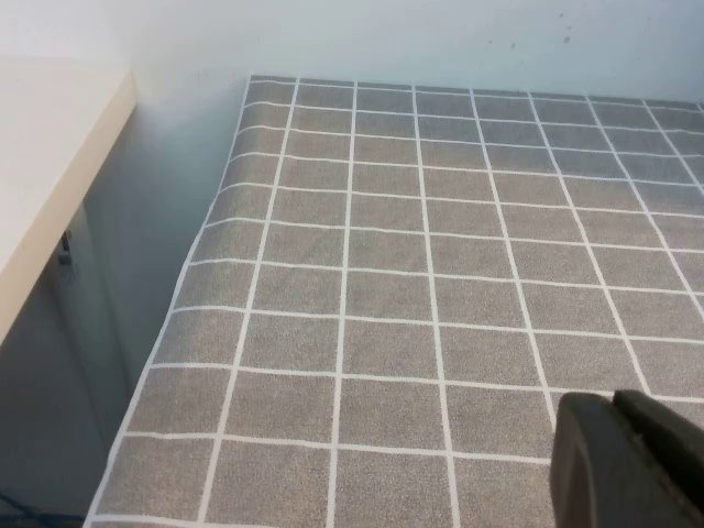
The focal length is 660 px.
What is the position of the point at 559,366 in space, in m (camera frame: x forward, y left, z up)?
(0.336, -0.106, -0.047)

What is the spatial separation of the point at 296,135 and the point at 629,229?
244 mm

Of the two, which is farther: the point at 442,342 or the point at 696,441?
the point at 442,342

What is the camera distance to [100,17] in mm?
554

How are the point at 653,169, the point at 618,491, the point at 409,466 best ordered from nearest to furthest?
the point at 618,491 → the point at 409,466 → the point at 653,169

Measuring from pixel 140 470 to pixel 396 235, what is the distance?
208mm

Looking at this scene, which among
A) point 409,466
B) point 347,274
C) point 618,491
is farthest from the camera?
point 347,274

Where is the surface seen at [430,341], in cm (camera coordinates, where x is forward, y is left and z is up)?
(34.4, -4.3, -3.6)

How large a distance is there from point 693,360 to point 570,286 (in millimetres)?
74

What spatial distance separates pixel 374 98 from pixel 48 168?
0.853 feet

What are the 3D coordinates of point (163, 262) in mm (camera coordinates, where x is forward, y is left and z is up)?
(721, 200, 11)

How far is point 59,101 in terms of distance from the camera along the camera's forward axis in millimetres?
525

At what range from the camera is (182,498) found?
10.48 inches

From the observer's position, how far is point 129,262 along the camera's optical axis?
0.722 meters

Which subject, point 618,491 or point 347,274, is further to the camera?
point 347,274

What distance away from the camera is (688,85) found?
1.898 ft

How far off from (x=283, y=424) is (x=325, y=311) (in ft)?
0.250

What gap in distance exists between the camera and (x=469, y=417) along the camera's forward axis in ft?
1.010

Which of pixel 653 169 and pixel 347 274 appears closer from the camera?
pixel 347 274

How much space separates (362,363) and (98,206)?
1.470ft

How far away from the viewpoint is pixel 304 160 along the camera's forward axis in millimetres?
475

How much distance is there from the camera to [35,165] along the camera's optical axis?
1.489 ft

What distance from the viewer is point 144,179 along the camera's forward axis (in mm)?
654
